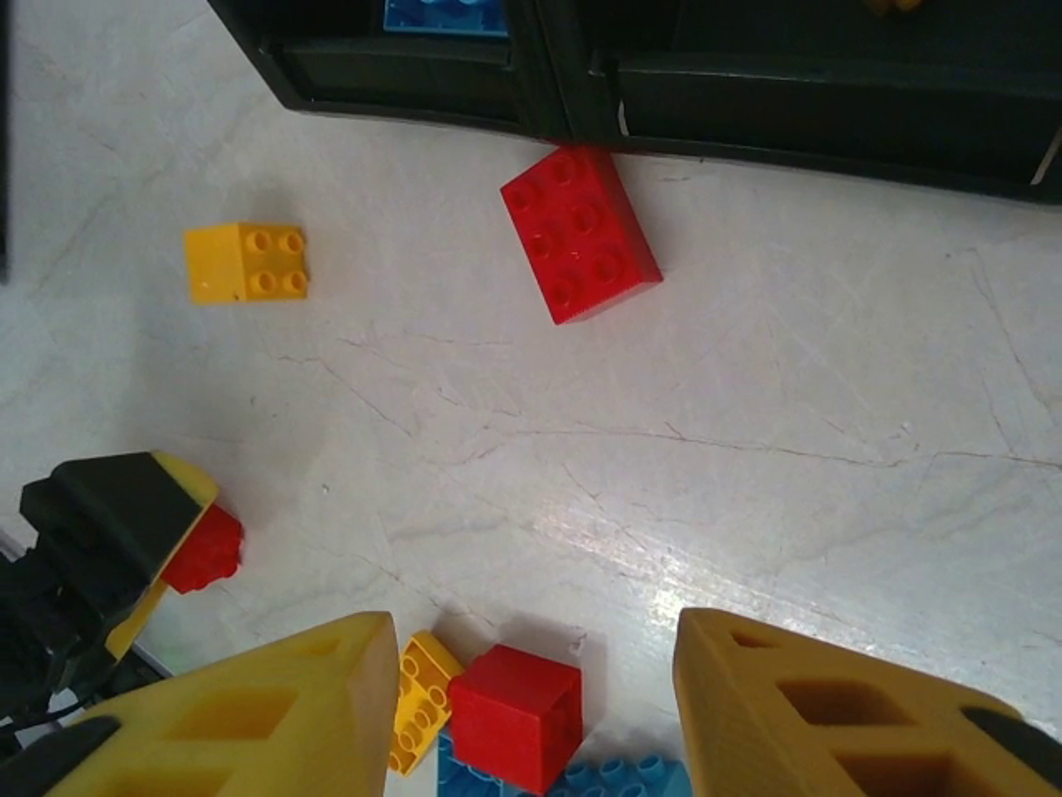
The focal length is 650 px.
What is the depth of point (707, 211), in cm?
19.4
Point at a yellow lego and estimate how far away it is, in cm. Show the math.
Pixel: (241, 261)
Endpoints: (188, 265), (304, 258)
Span in the image = sqrt((304 - 188)^2 + (265 - 258)^2) = 116 px
Actual span ≈ 4.8 cm
Distance from the camera = focal length * actual span / span in the image = 650 * 4.8 / 116 = 26.9 cm
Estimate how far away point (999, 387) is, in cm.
16.3
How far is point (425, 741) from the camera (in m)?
0.267
